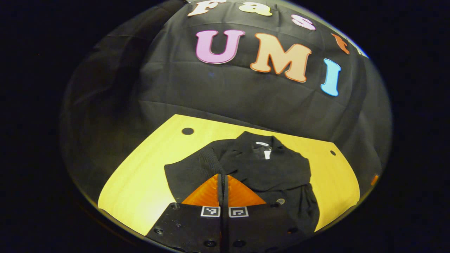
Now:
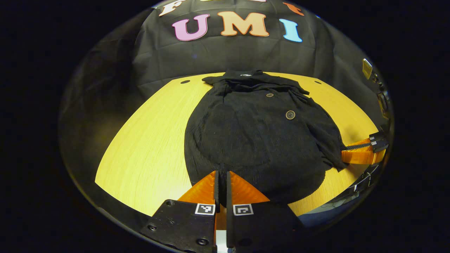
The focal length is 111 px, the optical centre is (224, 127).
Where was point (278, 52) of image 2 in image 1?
[306, 107]
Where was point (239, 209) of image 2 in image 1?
on the gripper
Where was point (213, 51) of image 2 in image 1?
[233, 88]
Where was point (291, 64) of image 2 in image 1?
[314, 125]
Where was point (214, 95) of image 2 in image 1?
hidden
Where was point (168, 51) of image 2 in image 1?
[181, 70]
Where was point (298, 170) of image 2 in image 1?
out of view
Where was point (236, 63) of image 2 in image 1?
[254, 110]
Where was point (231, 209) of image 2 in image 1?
on the gripper
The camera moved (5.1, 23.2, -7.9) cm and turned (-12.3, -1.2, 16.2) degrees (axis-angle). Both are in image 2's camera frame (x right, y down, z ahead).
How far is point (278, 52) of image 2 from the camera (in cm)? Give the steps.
Same point in image 1: (306, 107)
Lens distortion: too large to triangulate
Depth ≈ 53.4 cm
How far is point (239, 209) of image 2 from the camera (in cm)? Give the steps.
Same point in image 1: it moves with the camera, so can't triangulate
Depth ≈ 5.9 cm
